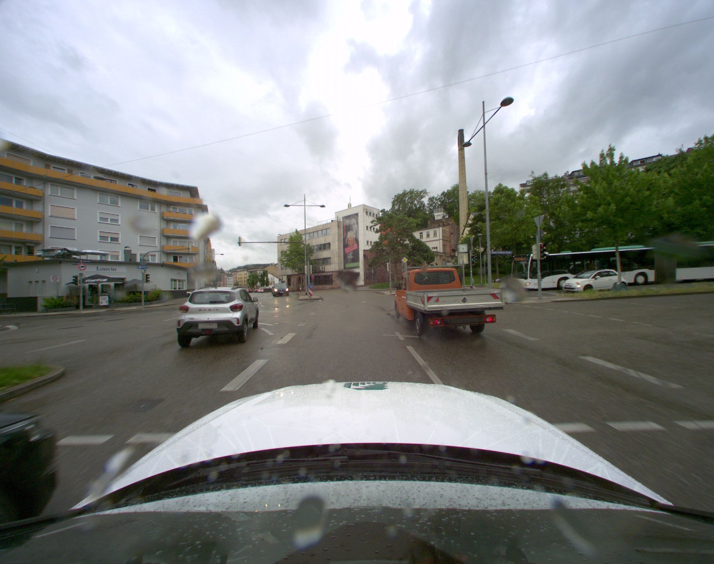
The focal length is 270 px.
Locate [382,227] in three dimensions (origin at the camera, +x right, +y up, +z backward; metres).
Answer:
(3.18, 8.19, -41.72)

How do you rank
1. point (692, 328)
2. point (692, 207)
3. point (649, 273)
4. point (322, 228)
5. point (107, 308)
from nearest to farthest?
point (692, 328) → point (692, 207) → point (649, 273) → point (107, 308) → point (322, 228)

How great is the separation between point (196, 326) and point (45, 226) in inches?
1874

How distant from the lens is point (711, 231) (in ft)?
85.4

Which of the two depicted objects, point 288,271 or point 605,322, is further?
point 288,271

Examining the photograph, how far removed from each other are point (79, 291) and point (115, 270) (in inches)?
208

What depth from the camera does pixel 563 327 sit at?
7787 millimetres

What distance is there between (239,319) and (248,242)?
71.9 ft

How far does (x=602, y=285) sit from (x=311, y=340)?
20.1m

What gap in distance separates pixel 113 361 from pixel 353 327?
5.98 metres

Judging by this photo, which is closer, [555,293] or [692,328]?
[692,328]

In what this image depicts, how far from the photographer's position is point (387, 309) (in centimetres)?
1441

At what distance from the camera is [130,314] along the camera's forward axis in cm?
1676

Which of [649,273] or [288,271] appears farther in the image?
[288,271]

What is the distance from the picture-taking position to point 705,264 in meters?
20.3

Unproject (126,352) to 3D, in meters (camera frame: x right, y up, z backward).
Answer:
(-5.43, -1.64, -6.15)

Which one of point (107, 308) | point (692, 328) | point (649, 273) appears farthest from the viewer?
point (107, 308)

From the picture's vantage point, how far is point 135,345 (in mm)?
6848

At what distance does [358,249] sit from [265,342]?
50.3 meters

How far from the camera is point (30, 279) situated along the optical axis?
26159mm

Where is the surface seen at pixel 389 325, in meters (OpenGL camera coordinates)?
(0.93, -1.50, -8.90)

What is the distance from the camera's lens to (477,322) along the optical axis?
6225 millimetres

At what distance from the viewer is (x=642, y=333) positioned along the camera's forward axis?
6.82 meters
